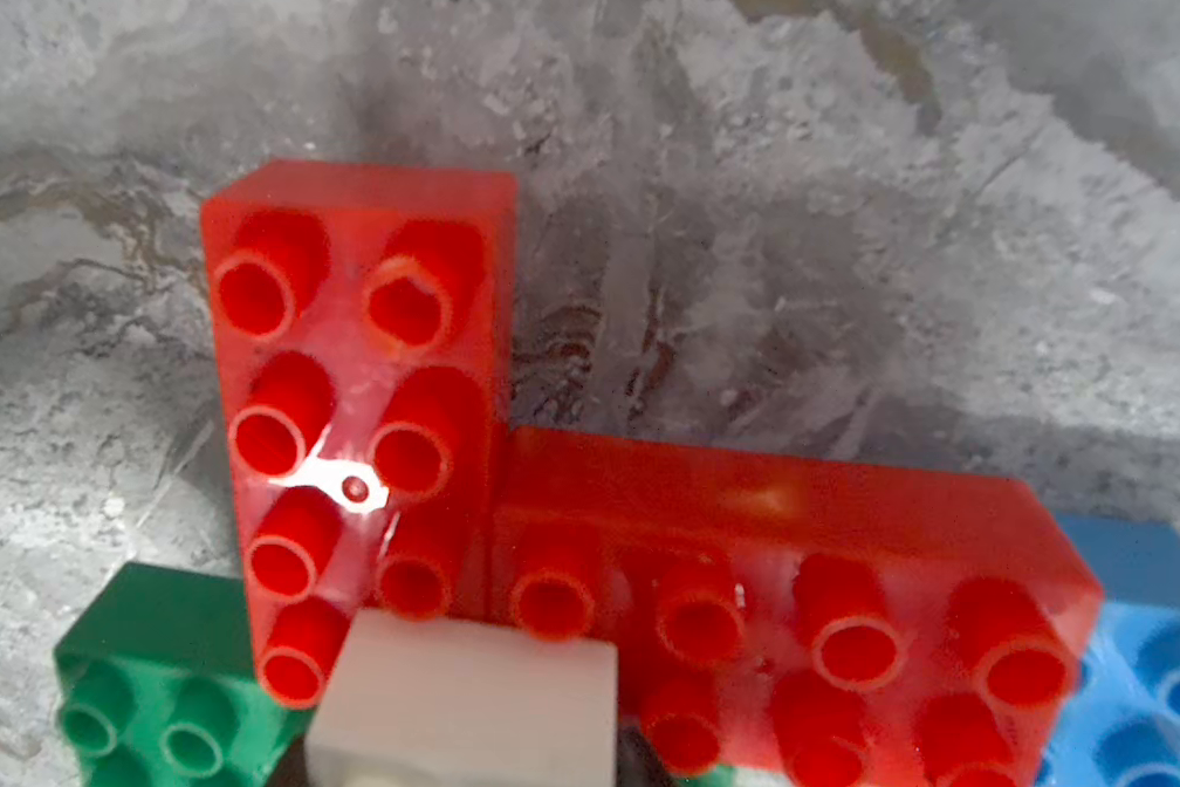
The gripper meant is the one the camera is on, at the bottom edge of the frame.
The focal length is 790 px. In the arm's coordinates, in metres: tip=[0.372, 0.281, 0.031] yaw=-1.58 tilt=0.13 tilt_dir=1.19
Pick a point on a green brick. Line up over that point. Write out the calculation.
Green brick: pixel (171, 722)
Going straight down, the gripper lands at: (481, 782)
Offset right in the image ≈ -0.041 m
Offset up in the image ≈ -0.001 m
Image right, in the arm's axes = (cos(yaw), sin(yaw)) = (cos(-1.58), sin(-1.58)) = (-0.009, -1.000)
Image up, in the arm's axes = (-sin(yaw), cos(yaw)) = (1.000, -0.009)
Move = offset right × image right + offset up × image up = -0.041 × (-0.009, -1.000) + (-0.001) × (1.000, -0.009) = (-0.001, 0.041) m
Goal = tip + move = (0.372, 0.281) + (-0.001, 0.041) = (0.371, 0.322) m
Distance to move = √((-0.001)² + 0.041²) = 0.041 m
Lined up already (within 0.02 m)? 0.041 ≥ 0.02, so no
